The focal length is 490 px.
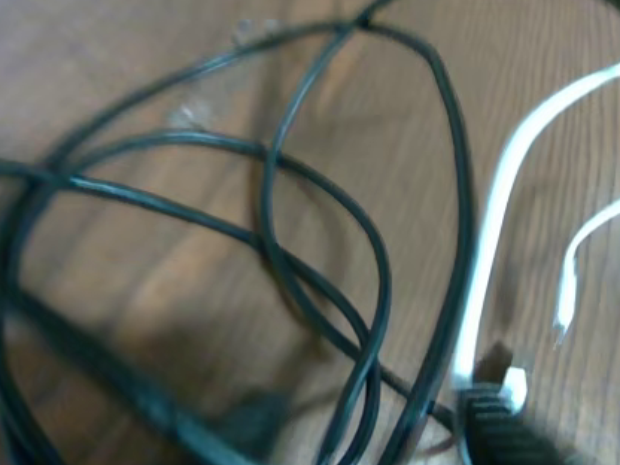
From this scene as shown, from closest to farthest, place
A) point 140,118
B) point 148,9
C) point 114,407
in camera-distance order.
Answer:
point 114,407 → point 140,118 → point 148,9

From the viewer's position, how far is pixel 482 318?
0.189 meters

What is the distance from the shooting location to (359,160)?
0.704 ft

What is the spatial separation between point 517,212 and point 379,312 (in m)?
0.089

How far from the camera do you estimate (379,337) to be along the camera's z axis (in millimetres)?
178

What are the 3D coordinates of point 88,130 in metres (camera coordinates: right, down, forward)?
(-0.084, -0.039, 0.198)

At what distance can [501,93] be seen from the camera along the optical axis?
253mm

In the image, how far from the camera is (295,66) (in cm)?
23.3

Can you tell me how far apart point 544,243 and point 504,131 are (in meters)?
0.064

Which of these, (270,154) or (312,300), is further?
(270,154)

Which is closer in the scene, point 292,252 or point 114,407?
point 114,407

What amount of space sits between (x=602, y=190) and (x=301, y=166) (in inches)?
6.23

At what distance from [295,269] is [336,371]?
4.1 cm

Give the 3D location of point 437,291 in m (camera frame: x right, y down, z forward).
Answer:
(0.052, 0.024, 0.191)

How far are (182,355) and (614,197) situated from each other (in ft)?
0.721

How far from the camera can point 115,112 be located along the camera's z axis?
203 millimetres

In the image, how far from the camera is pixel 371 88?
23.6 centimetres

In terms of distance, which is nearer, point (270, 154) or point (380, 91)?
point (270, 154)

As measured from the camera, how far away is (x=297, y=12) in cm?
25.1

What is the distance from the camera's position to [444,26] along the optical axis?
270 mm

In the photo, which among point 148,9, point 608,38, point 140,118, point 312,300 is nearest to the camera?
point 312,300

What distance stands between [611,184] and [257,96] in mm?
186

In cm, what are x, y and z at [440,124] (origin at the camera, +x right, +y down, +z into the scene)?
(6.5, -5.3, 23.4)
